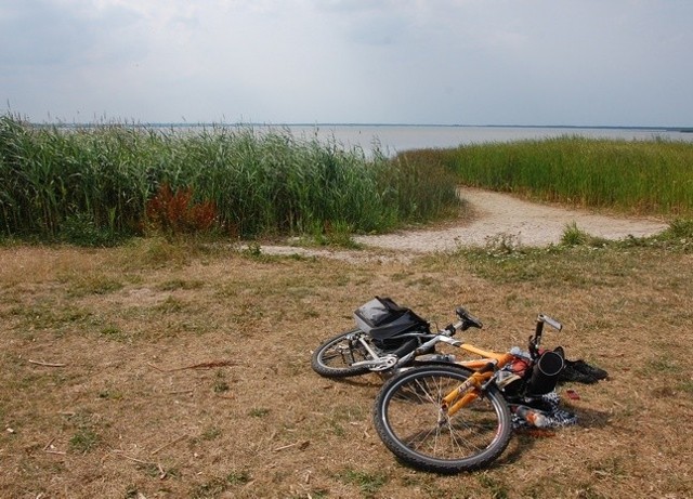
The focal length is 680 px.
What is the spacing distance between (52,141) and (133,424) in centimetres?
776

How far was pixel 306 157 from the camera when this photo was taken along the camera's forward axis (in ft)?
37.9

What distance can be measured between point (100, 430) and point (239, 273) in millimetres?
3670

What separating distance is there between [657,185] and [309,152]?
737 centimetres

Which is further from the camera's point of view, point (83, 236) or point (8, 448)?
point (83, 236)

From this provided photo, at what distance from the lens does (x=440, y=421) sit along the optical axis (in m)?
3.41

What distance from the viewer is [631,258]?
7594 millimetres

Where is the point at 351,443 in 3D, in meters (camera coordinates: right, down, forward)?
(0.02, 0.97, 3.38)

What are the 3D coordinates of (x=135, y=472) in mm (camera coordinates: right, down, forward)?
(-968, 1026, 3109)

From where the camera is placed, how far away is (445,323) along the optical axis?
17.4 feet

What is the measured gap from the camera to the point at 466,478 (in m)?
3.05

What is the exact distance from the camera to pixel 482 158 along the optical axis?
19.8 meters

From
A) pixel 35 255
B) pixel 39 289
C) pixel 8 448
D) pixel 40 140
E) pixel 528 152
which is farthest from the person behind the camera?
pixel 528 152

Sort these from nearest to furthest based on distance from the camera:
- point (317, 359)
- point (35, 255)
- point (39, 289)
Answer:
1. point (317, 359)
2. point (39, 289)
3. point (35, 255)

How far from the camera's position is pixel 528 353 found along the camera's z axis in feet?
12.0

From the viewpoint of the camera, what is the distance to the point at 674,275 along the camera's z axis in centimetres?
672

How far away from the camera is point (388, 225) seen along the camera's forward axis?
11406 mm

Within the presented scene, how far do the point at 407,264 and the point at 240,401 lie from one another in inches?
159

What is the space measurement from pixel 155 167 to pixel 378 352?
285 inches

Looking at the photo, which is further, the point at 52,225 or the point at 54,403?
the point at 52,225

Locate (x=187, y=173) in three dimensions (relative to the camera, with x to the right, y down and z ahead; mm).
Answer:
(-2456, -1173, 10469)

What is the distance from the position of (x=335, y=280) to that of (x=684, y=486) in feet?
13.3

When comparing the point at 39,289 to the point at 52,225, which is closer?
the point at 39,289
